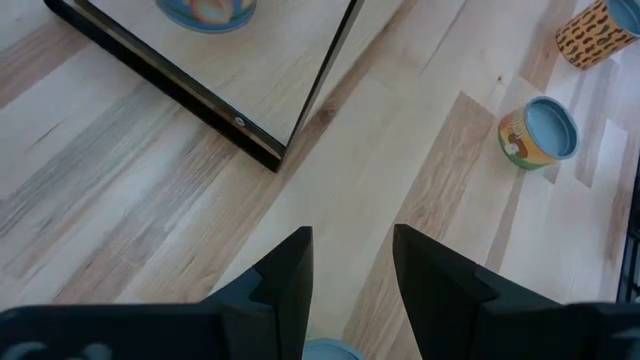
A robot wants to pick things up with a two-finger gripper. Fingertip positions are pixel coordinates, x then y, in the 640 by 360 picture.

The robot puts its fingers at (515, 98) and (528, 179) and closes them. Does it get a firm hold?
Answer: Yes

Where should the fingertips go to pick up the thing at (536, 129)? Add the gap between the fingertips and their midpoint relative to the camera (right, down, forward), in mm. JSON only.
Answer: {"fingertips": [[508, 101], [550, 175]], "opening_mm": 85, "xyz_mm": [208, -46, 325]}

